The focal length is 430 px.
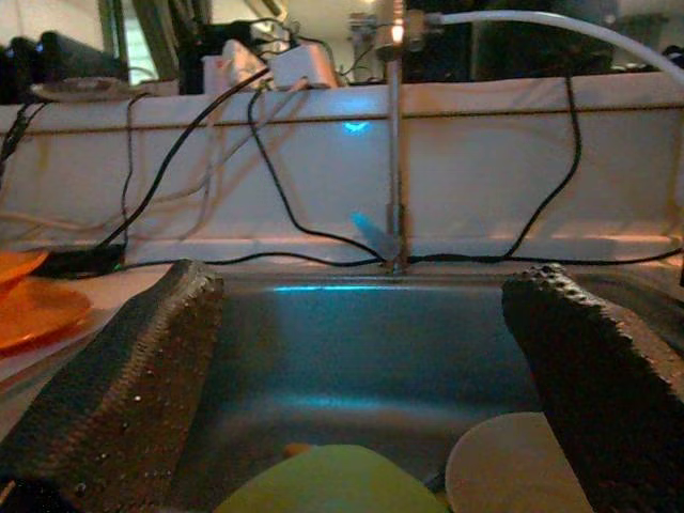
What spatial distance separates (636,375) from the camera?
0.063 metres

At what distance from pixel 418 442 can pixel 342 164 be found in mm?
350

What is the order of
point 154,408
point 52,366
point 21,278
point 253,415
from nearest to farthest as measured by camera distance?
point 154,408, point 52,366, point 21,278, point 253,415

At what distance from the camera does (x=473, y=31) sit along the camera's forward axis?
1.855ft

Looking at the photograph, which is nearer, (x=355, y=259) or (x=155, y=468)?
(x=155, y=468)

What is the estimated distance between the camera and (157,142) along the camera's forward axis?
1.906 ft

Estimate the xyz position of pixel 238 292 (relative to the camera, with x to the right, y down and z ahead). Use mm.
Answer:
(-125, 52, 508)

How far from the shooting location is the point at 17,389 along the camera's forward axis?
0.938 feet

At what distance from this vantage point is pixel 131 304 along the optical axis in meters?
0.075

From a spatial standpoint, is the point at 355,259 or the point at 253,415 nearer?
the point at 253,415

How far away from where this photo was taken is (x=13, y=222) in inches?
25.34

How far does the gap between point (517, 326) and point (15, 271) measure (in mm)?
423

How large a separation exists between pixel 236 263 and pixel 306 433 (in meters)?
0.247

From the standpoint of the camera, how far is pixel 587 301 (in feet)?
0.246

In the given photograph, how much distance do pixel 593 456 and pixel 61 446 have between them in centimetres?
7.9

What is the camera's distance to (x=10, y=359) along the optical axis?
0.331 meters

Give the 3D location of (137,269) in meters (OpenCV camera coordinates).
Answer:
(-0.286, 0.029, 0.591)
